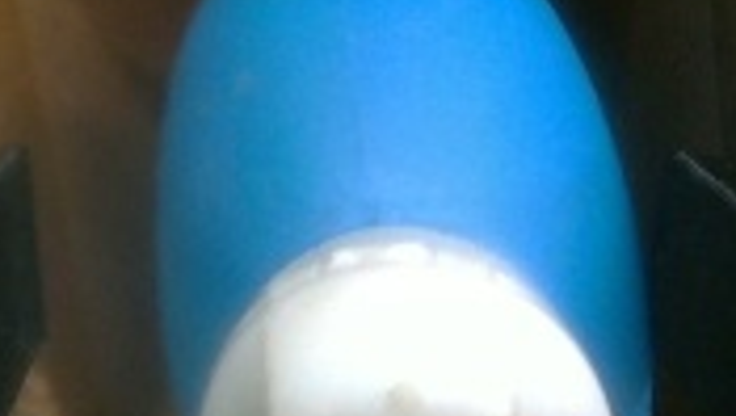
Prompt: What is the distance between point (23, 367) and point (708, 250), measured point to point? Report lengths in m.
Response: Around 0.070 m

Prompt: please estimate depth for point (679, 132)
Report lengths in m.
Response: Around 0.147 m

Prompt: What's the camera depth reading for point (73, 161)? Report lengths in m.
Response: Around 0.134 m

